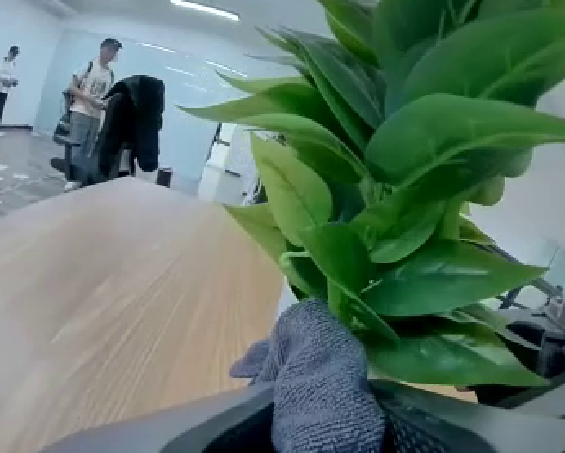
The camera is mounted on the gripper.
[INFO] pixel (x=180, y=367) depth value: 17.1 centimeters
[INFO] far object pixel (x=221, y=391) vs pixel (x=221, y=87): pixel (x=221, y=87)
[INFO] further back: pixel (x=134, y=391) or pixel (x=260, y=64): pixel (x=260, y=64)
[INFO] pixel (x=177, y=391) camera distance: 14.8 centimeters
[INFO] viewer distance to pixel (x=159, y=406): 13.3 centimeters
